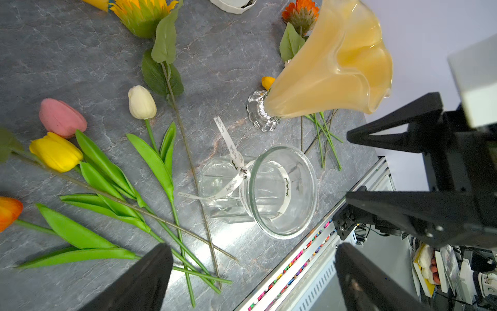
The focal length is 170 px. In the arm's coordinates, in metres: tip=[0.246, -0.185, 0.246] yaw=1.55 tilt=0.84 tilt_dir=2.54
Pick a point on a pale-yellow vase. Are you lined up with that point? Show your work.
Pale-yellow vase: at (330, 72)
Where the gripper would land if lowered straight down: (177, 212)
Error right in the picture ~ 0.116 m
Error up in the picture ~ 0.154 m
Picture right, in the arm's axes = (cos(yaw), sin(yaw)) = (cos(1.55), sin(1.55)) = (0.021, 1.000)
Picture up, in the arm's axes = (-sin(yaw), cos(yaw)) = (-1.000, 0.021)
Move = error right * picture right + error up * picture up = 0.116 * (0.021, 1.000) + 0.154 * (-1.000, 0.021) = (-0.152, 0.119) m
Goal = tip + move = (0.246, -0.185) + (-0.152, 0.119) = (0.094, -0.066) m
Length of the move = sqrt((-0.152)**2 + 0.119**2) = 0.193 m
Lined up (within 0.02 m)? 0.193 >= 0.02, so no
